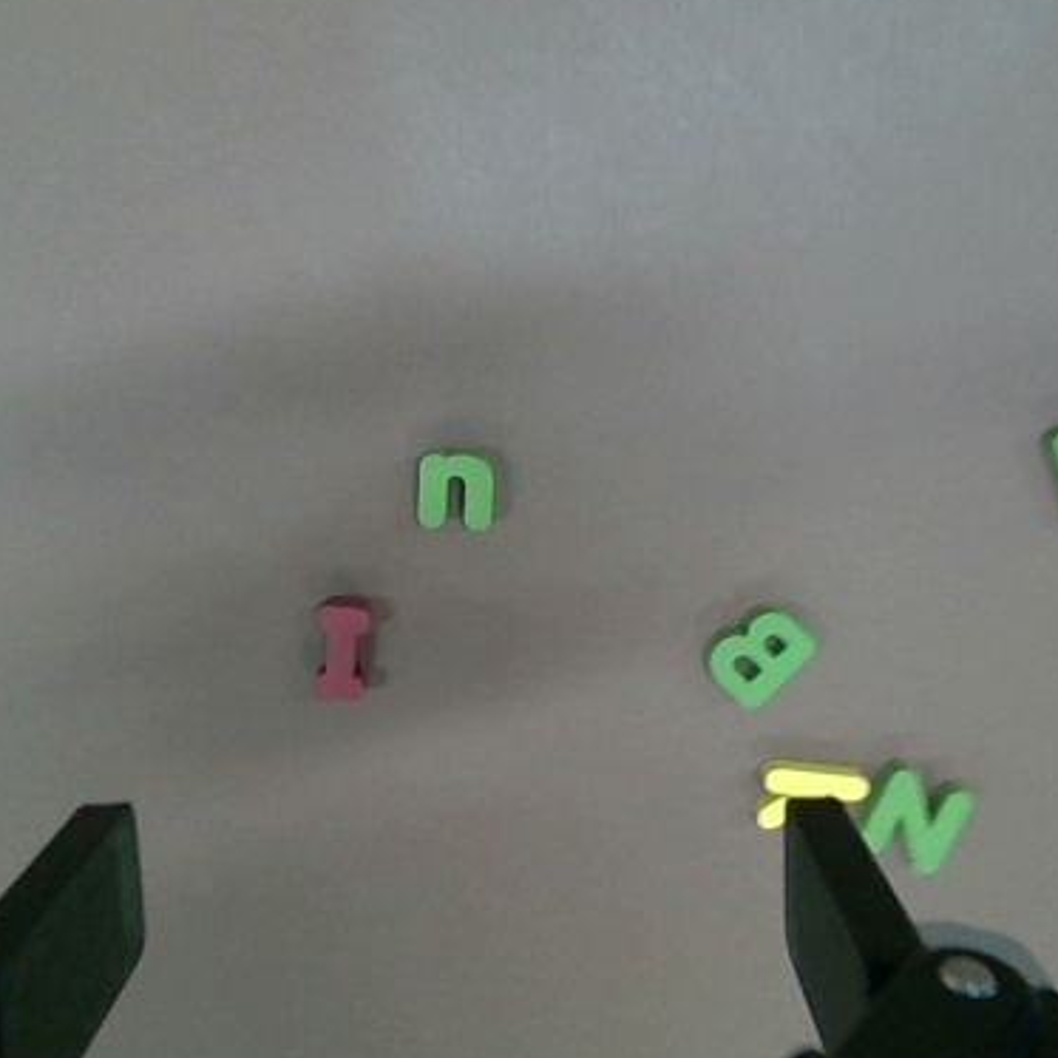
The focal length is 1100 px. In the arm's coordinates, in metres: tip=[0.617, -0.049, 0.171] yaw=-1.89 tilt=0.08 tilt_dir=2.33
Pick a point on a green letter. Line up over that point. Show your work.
Green letter: pixel (438, 469)
Spot straight below the gripper: (516, 510)
Gap right in the image ≈ -0.022 m
Gap up in the image ≈ 0.015 m
Image right, in the arm's axes = (cos(yaw), sin(yaw)) = (cos(-1.89), sin(-1.89)) = (-0.314, -0.949)
Image up, in the arm's axes = (-sin(yaw), cos(yaw)) = (0.949, -0.314)
Move = gap right · image right + gap up · image up = -0.022 · (-0.314, -0.949) + 0.015 · (0.949, -0.314) = (0.021, 0.016) m
Target = tip + move = (0.617, -0.049) + (0.021, 0.016) = (0.638, -0.033) m
Distance to move = √(0.021² + 0.016²) = 0.026 m
Lined up before the move (within 0.02 m)? 0.026 ≥ 0.02, so no
